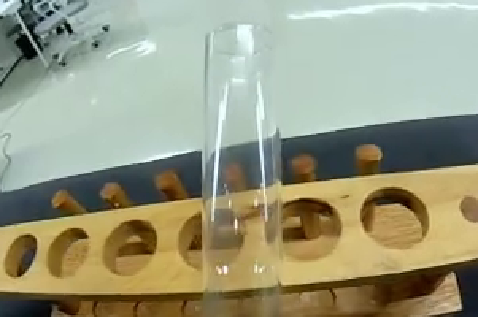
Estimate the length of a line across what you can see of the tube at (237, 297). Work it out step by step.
Real size ≈ 2.2 cm
Edge pixels: (204, 297), (278, 297)
Apparent size = 278 − 204 = 74 px
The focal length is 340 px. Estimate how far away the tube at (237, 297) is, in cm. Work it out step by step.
Distance = focal length × real size ÷ apparent size = 340 × 2.2 ÷ 74 = 10.1 cm
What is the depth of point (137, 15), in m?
2.539
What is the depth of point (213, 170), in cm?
10.5
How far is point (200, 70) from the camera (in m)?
1.758
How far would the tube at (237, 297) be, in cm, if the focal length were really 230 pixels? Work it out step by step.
Distance = focal length × real size ÷ apparent size = 230 × 2.2 ÷ 74 = 6.8 cm
